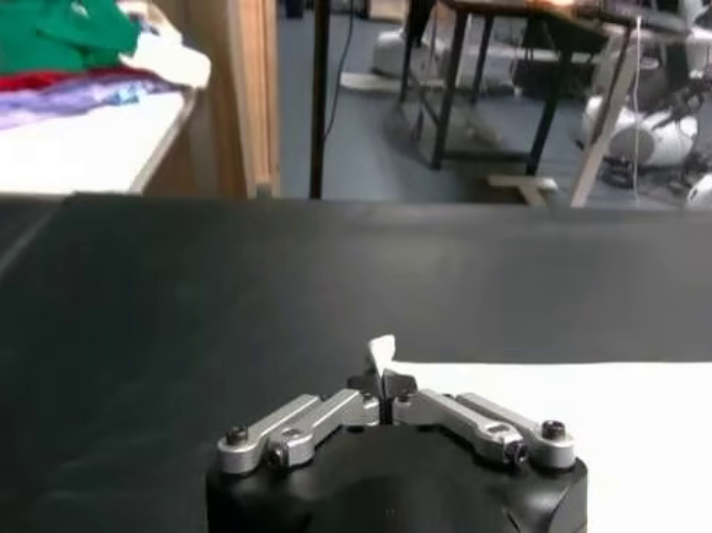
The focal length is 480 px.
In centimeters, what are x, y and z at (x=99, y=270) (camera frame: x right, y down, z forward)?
(-17.5, 0.3, 32.6)

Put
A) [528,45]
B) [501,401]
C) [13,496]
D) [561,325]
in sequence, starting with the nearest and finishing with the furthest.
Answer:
[13,496] → [501,401] → [561,325] → [528,45]

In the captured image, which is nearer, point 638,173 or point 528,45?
point 638,173

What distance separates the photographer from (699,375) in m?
0.287

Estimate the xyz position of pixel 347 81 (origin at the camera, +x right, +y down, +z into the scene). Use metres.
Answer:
(-0.061, -1.315, 3.400)

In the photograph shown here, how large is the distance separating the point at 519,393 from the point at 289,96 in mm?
3054

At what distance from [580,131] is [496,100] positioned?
0.656 m

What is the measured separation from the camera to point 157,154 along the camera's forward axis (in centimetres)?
55.6

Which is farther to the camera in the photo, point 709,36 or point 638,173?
point 638,173

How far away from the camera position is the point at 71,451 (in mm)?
222

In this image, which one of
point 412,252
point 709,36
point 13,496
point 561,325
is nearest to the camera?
point 13,496

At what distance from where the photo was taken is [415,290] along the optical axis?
1.091ft

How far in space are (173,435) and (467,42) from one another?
3654 mm

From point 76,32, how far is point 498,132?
262.2 centimetres

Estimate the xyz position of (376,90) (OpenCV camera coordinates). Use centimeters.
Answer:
(14.1, -121.7, 330.0)

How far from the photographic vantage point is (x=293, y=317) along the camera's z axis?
302mm

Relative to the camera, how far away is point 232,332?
0.290m

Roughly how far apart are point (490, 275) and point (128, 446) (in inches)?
10.03

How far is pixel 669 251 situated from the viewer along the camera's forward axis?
39.5 centimetres

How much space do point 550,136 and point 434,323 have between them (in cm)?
289.1

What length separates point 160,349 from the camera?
0.900ft

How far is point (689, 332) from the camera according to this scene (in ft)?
1.041

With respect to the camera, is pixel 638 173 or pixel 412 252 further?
pixel 638 173
